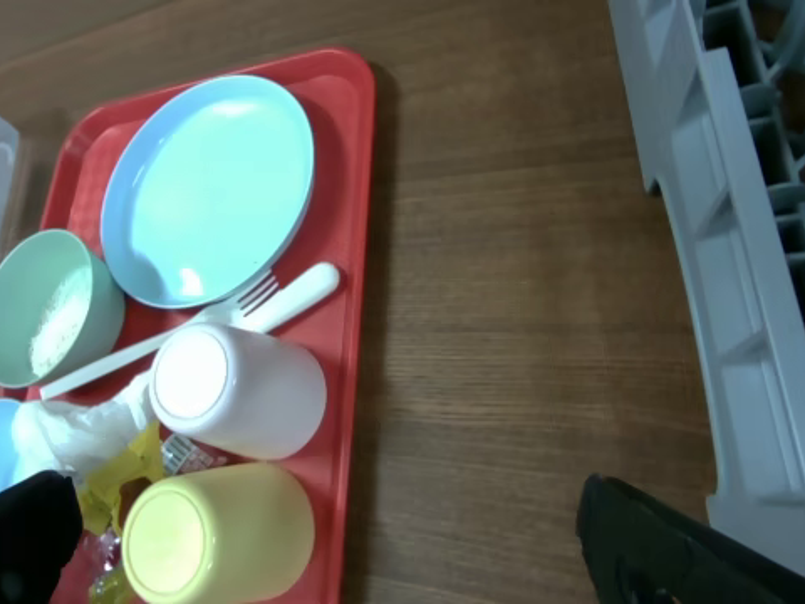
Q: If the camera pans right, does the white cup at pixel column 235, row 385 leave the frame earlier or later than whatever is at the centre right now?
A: Earlier.
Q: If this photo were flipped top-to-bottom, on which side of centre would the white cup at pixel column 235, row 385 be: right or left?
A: Left.
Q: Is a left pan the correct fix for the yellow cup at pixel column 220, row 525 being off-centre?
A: Yes.
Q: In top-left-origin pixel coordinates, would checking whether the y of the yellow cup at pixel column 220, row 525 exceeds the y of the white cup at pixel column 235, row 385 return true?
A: Yes.
